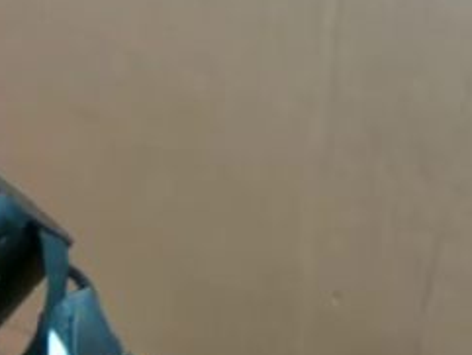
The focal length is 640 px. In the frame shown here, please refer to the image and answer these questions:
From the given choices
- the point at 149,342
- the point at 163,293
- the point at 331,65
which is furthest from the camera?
the point at 149,342

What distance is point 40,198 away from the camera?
0.87 m

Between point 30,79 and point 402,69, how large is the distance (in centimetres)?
45.2

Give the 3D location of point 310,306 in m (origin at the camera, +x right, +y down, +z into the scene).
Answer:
(0.087, 0.149, 0.720)

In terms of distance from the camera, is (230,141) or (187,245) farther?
(187,245)

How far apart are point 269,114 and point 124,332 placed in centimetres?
42.3

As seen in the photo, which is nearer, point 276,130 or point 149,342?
point 276,130

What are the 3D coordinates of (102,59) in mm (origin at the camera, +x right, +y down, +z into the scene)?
(-141, -126, 725)

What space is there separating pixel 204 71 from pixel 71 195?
28.0 cm

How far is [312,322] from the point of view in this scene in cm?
72.8

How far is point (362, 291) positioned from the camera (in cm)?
67.5

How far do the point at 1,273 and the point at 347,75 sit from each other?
0.40 m

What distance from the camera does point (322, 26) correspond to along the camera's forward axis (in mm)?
583

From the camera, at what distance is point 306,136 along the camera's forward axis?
635mm

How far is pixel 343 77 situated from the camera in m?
0.59

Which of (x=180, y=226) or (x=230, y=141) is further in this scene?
(x=180, y=226)

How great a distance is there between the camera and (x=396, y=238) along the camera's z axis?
629 mm

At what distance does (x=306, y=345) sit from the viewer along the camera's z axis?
74.7 centimetres

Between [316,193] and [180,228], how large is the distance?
7.58 inches

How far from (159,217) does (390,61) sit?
0.35 m

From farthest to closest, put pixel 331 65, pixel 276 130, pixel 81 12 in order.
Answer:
pixel 81 12
pixel 276 130
pixel 331 65

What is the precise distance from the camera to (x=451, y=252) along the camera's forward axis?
23.77 inches

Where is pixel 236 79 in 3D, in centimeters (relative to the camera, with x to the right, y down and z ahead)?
(0.2, -9.7, 65.1)
